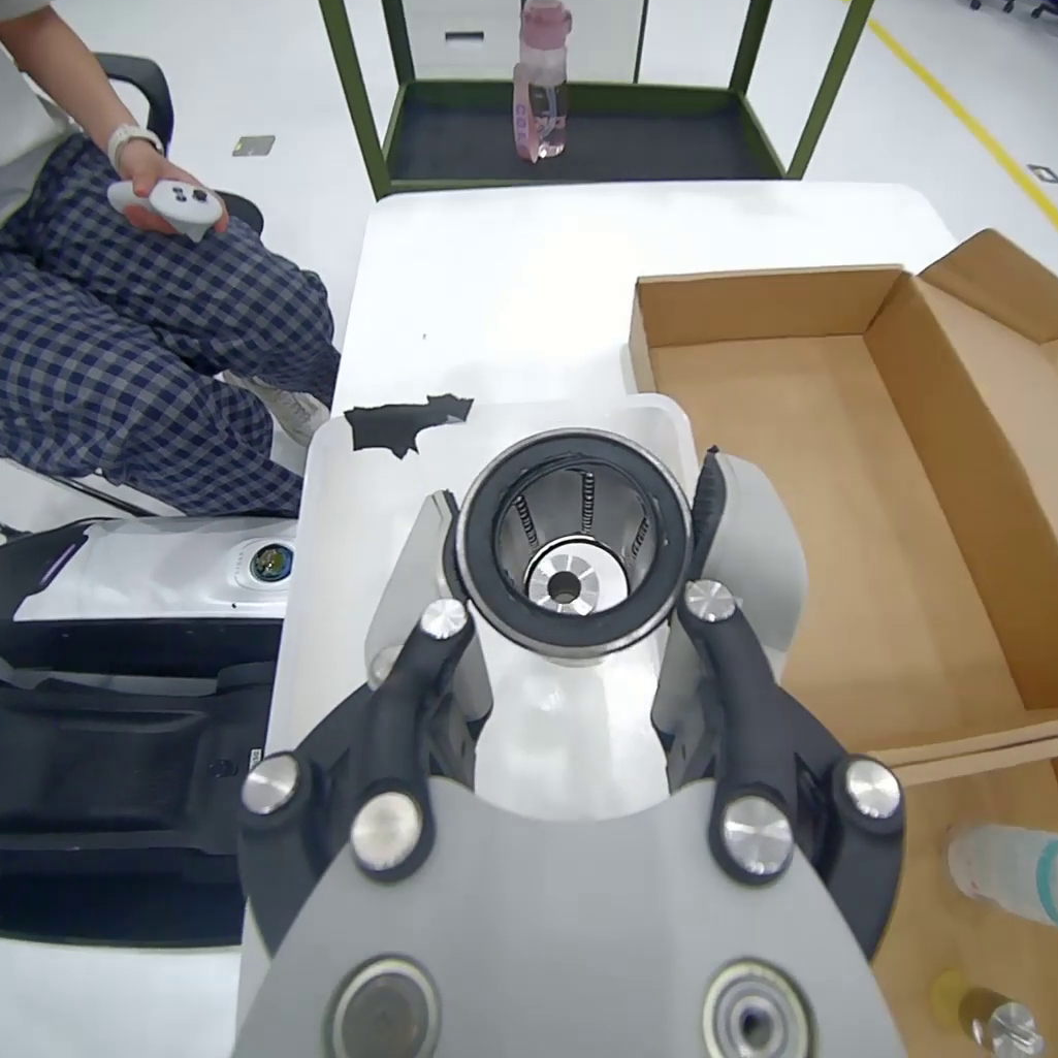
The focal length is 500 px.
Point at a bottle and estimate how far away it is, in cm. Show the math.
Position in the image: (540, 75)
Edges: (514, 78), (564, 81)
Span in the image = √((564 - 514)² + (81 - 78)²) = 50 px
True span ≈ 8.3 cm
Depth = focal length × true span / span in the image = 500 × 8.3 / 50 = 83.0 cm
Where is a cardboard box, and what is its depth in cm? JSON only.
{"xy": [1021, 559], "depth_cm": 28.1}
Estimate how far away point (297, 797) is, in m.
0.07
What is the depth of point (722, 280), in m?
0.35
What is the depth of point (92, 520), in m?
0.58
